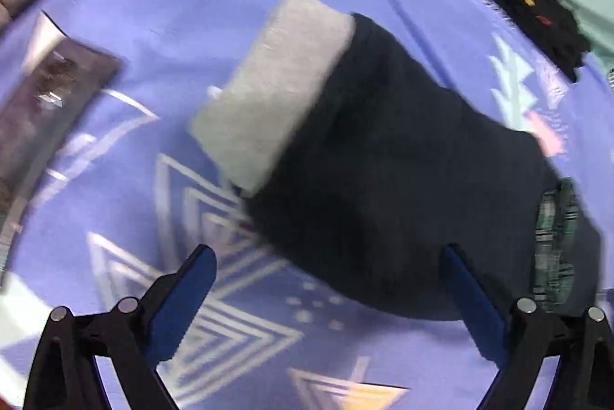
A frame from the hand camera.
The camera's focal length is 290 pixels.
required jaw opening for the grey waistband @ column 277, row 85 (meters)	0.036
the grey waistband @ column 277, row 85 → the green plaid drawstring @ column 554, row 243 length (meters)	0.245
closest to lens, the green plaid drawstring @ column 554, row 243 or the dark navy pants @ column 388, row 169	dark navy pants
depth of the grey waistband @ column 277, row 85 (meters)	0.113
